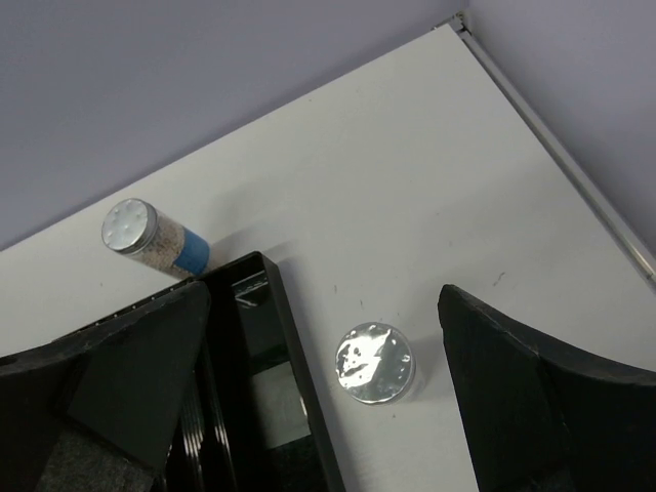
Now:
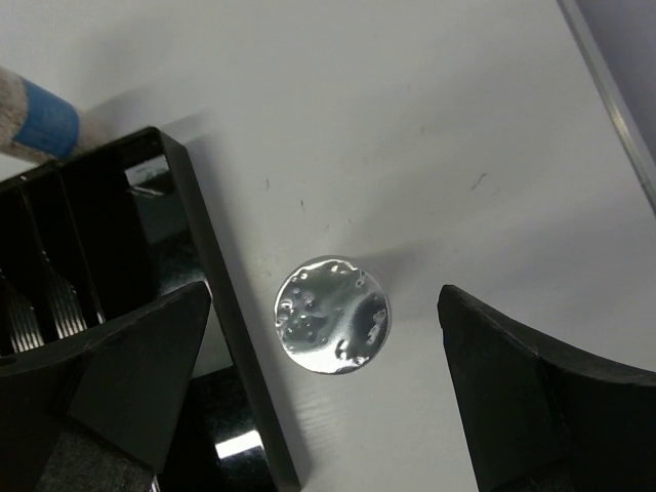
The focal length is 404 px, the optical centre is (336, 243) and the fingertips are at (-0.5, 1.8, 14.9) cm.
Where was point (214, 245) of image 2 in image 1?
[296, 339]
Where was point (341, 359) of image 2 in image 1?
[380, 391]
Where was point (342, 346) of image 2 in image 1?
[380, 382]
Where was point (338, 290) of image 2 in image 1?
[377, 344]
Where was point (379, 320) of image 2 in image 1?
[405, 362]
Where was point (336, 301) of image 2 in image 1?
[376, 352]
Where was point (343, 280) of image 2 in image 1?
[380, 337]
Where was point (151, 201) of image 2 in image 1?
[249, 310]
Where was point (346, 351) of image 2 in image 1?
[383, 385]
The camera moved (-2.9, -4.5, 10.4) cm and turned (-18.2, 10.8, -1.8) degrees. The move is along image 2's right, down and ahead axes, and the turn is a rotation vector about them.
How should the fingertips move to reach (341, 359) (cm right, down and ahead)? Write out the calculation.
Same point in image 1: (380, 391)
Lens distortion: small
Corrected for the turn = (380, 391) rotated by (18.2, -10.8, 1.8) degrees = (300, 256)
Shift in y = 256 − 359 = -103 px
Pixels from centre = 256 − 243 = 13 px
Depth = (focal length × move down − pixels from centre × move ahead) / shift = (404 × (-4.5) − 13 × 10.4) / (-103) = (-1818 − 135.2) / (-103) = -1953.2 / (-103) = 19.0 cm
Right of the camera = (x − centre x) × depth / focal length = (341 − 336) × 19.0 / 404 = 0.2 cm
Down from the camera = (y − centre y) × depth / focal length = (359 − 243) × 19.0 / 404 = 5.5 cm
Offset = (right, down, depth) − fingertips = (0.2, 5.5, 19.0) − (-0.5, 1.8, 14.9) = (0.7, 3.7, 4.1) cm
Would the fingertips close on that exact spot? no
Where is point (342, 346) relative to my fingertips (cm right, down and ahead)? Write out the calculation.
Same point in image 1: (380, 382)
Lens distortion: small
Corrected for the turn = (380, 382) rotated by (18.2, -10.8, 1.8) degrees = (300, 248)
Shift in y = 248 − 346 = -98 px
Pixels from centre = 248 − 243 = 5 px
Depth = (focal length × move down − pixels from centre × move ahead) / shift = (404 × (-4.5) − 5 × 10.4) / (-98) = (-1818 − 52) / (-98) = -1870 / (-98) = 19.1 cm
Right of the camera = (x − centre x) × depth / focal length = (342 − 336) × 19.1 / 404 = 0.3 cm
Down from the camera = (y − centre y) × depth / focal length = (346 − 243) × 19.1 / 404 = 4.9 cm
Offset = (right, down, depth) − fingertips = (0.3, 4.9, 19.1) − (-0.5, 1.8, 14.9) = (0.8, 3.1, 4.2) cm
Would the fingertips close on that exact spot? no
